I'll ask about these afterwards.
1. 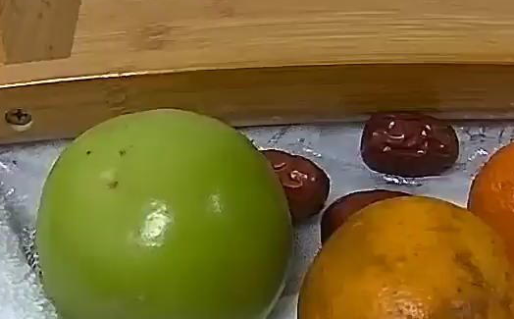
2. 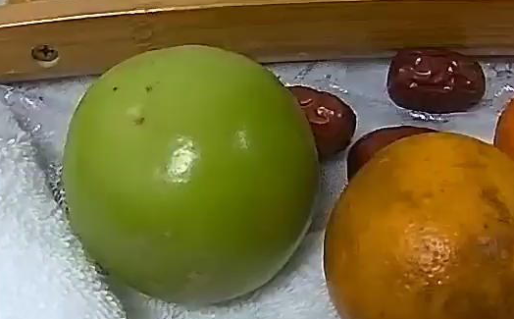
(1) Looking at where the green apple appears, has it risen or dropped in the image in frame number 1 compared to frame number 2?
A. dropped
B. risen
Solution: A
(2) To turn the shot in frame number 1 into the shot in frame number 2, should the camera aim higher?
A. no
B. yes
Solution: A
